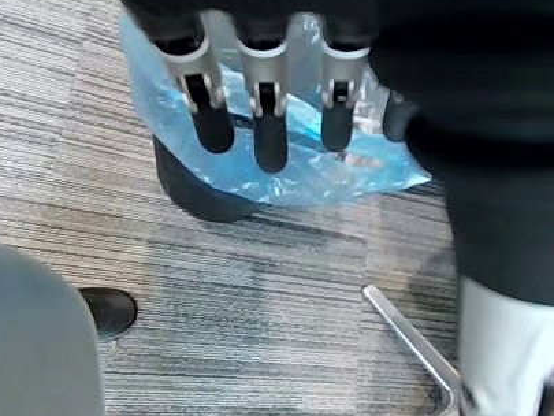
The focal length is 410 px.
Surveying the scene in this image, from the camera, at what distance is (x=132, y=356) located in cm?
53.0

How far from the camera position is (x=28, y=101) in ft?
1.843

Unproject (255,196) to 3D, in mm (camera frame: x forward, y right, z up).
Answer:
(349, -17, 9)

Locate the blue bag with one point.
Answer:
(316, 174)

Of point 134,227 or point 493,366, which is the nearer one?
point 493,366

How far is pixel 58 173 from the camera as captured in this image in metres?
0.553

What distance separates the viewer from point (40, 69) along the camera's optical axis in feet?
1.890

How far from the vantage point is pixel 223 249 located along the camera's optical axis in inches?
23.45

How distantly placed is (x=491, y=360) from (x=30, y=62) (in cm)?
65.1

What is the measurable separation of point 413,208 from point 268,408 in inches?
15.96

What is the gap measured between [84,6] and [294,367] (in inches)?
23.04

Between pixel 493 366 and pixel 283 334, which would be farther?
pixel 283 334

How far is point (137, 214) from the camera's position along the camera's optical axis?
570 millimetres

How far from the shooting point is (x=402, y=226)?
69.6cm

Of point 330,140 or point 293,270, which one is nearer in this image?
point 330,140

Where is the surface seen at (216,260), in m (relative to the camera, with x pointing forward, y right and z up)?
(0.589, -0.084, -0.075)

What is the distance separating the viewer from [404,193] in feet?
2.338

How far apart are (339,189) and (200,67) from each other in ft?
0.661
